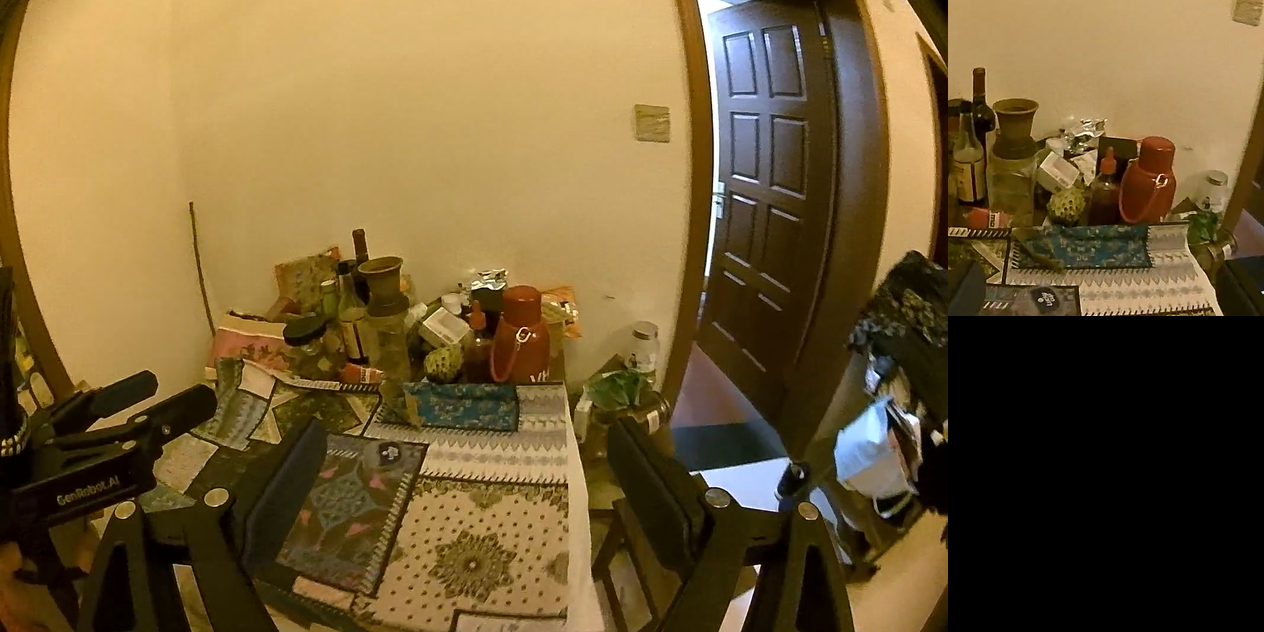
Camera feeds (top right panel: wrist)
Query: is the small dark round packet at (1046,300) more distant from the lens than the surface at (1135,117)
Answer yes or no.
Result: No
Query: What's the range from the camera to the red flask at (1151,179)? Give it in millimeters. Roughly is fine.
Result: 581
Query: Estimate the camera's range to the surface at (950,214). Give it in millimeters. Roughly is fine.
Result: 560
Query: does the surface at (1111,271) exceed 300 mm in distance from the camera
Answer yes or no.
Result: Yes
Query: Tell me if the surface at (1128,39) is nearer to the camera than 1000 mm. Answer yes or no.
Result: Yes
